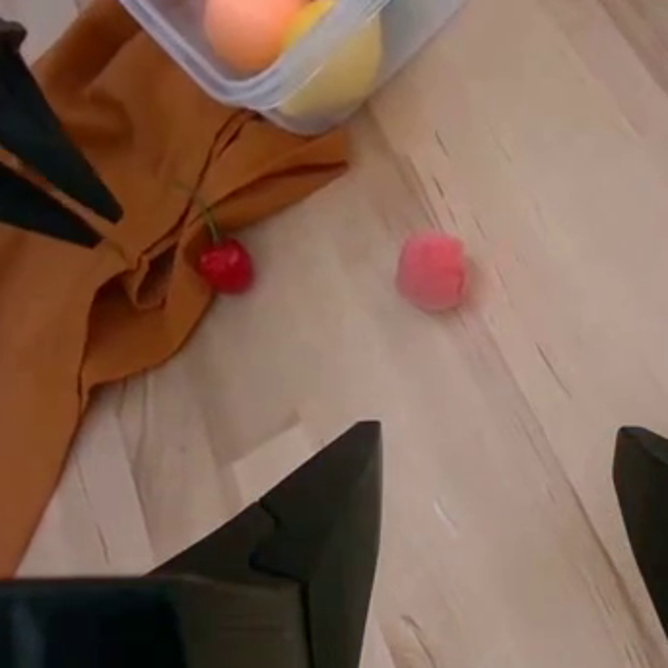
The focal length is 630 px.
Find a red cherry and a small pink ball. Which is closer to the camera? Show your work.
Red cherry: at (226, 265), depth ≈ 28.8 cm
Small pink ball: at (432, 253), depth ≈ 25.1 cm
Depths: 25.1 < 28.8
Closer to the camera: small pink ball
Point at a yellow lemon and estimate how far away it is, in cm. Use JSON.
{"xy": [338, 88], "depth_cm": 28.1}
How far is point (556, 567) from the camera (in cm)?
23.0
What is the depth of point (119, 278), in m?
0.31
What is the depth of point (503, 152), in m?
0.28
